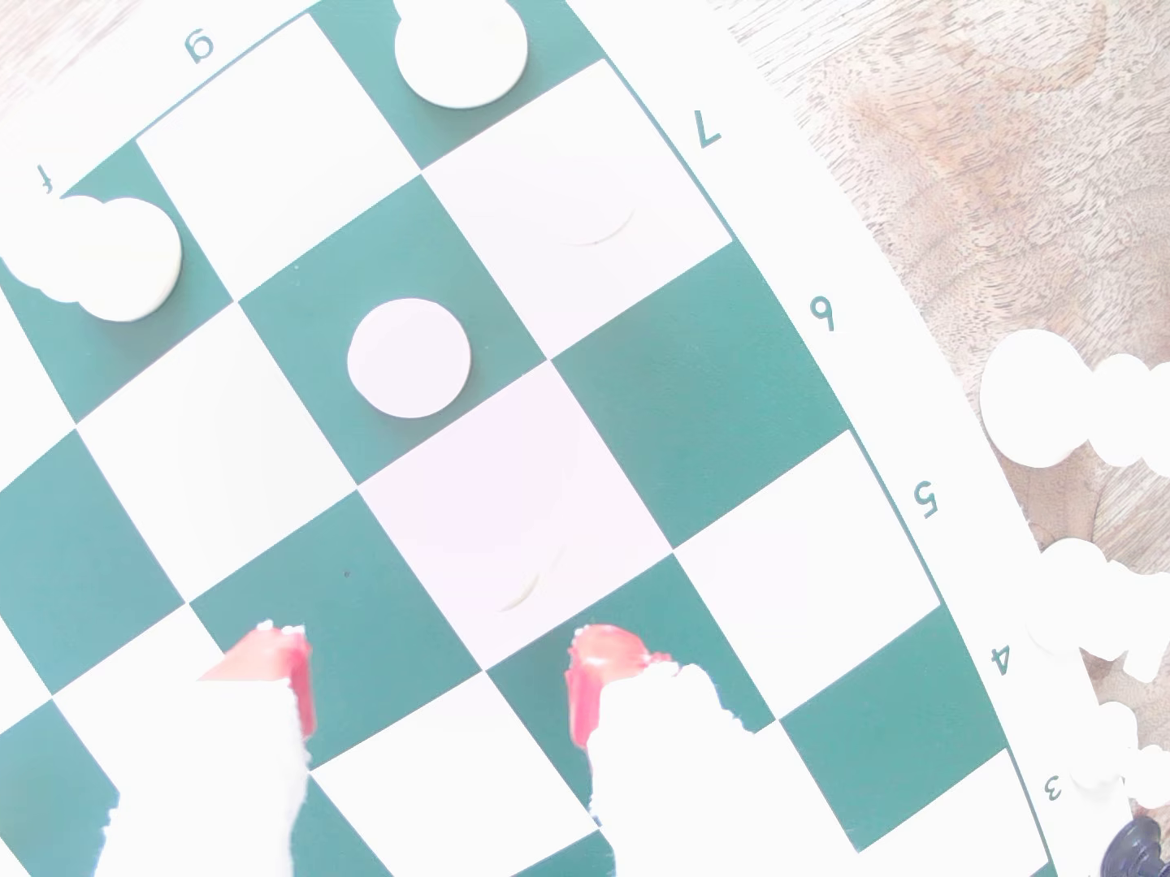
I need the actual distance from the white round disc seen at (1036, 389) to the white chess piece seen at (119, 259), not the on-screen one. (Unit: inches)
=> 6.2 inches
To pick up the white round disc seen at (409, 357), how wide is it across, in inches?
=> 0.8 inches
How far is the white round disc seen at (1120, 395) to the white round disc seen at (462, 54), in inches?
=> 4.7 inches
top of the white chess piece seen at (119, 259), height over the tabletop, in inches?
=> 1.4 inches
